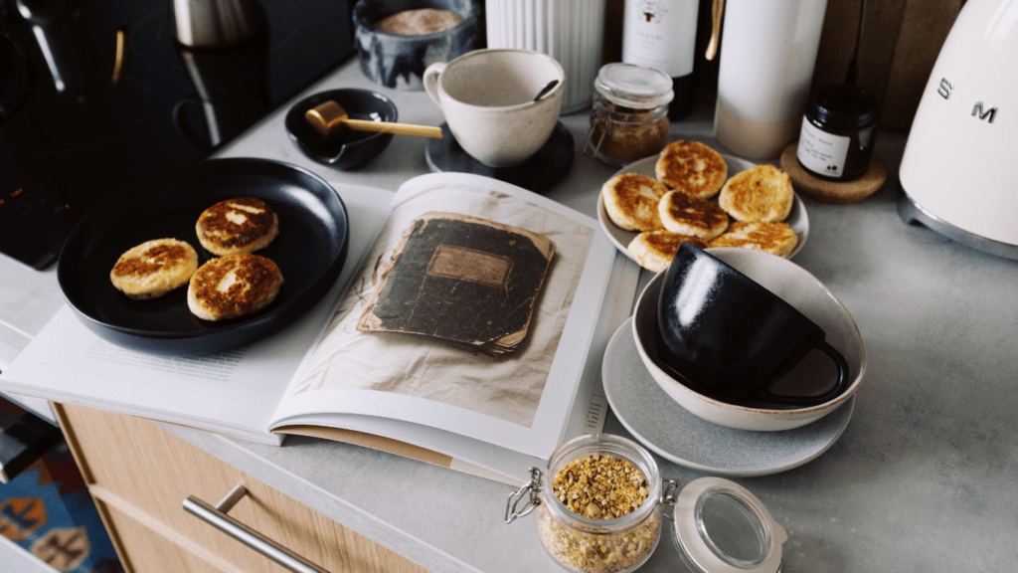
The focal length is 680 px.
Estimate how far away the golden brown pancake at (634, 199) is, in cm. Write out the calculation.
Edges: (602, 191), (667, 191)
Real size ≈ 7.4 cm
Size in the image = 667 - 602 = 65 px
Distance = focal length * real size / size in the image = 680 * 7.4 / 65 = 77.4 cm
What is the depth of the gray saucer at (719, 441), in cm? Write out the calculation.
Edges: (604, 352), (843, 433)
Real size ≈ 20.5 cm
Size in the image = sqrt((843 - 604)^2 + (433 - 352)^2) = 252 px
Distance = focal length * real size / size in the image = 680 * 20.5 / 252 = 55.3 cm
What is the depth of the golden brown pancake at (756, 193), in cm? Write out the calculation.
Edges: (719, 195), (794, 195)
Real size ≈ 8.4 cm
Size in the image = 794 - 719 = 75 px
Distance = focal length * real size / size in the image = 680 * 8.4 / 75 = 76.2 cm
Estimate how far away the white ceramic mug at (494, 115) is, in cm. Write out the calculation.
Edges: (423, 86), (564, 86)
Real size ≈ 17.1 cm
Size in the image = 564 - 423 = 141 px
Distance = focal length * real size / size in the image = 680 * 17.1 / 141 = 82.5 cm
